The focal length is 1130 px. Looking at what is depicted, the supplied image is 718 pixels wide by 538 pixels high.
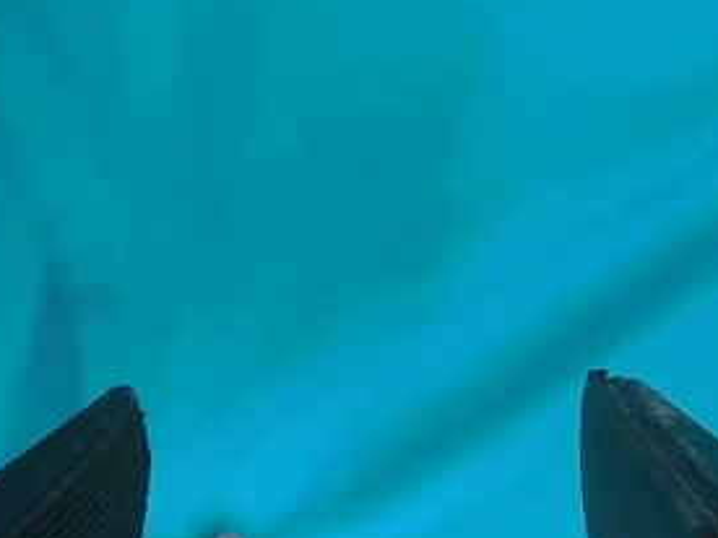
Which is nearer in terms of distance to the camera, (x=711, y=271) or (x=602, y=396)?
(x=602, y=396)

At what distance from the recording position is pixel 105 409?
0.137 metres

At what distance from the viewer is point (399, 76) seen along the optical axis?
0.215 meters

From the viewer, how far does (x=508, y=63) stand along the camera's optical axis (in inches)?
8.70

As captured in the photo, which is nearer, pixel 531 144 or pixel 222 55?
pixel 222 55

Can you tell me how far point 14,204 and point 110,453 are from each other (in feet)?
0.278

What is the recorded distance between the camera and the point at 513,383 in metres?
0.237

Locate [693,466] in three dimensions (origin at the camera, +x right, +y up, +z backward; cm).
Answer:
(3.4, -2.0, -11.5)

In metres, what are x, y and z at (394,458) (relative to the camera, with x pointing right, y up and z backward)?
(0.007, -0.039, -0.233)

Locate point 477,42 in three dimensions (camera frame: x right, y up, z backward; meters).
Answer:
(0.023, 0.044, -0.218)

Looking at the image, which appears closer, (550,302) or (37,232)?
(37,232)

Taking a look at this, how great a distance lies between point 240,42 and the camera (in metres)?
0.205

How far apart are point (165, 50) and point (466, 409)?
0.095m

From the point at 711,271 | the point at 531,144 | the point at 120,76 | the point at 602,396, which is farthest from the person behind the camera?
the point at 711,271

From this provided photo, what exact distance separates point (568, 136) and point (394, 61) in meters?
0.041

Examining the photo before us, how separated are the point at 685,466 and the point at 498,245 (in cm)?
11.7

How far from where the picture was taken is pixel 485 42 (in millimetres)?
219

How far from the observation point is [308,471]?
8.98 inches

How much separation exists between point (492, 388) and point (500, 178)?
4.4cm

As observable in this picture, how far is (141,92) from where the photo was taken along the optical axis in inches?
7.93

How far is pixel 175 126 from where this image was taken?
205mm

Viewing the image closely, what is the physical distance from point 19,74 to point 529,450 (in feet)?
0.421

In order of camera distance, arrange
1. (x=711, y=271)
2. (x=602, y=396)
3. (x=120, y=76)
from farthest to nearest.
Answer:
(x=711, y=271), (x=120, y=76), (x=602, y=396)
